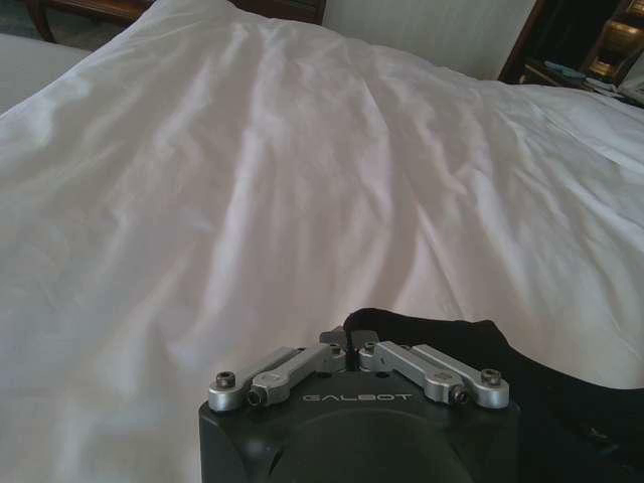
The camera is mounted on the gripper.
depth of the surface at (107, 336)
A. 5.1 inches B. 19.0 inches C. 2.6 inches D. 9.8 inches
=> D
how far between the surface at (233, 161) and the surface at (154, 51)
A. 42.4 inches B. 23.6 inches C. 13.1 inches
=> C
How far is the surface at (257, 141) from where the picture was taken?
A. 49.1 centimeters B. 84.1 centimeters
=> A
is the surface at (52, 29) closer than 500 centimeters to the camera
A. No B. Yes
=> B
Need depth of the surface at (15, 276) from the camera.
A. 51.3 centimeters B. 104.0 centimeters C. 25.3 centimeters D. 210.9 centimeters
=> C
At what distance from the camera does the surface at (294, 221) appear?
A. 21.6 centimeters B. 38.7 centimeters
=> B
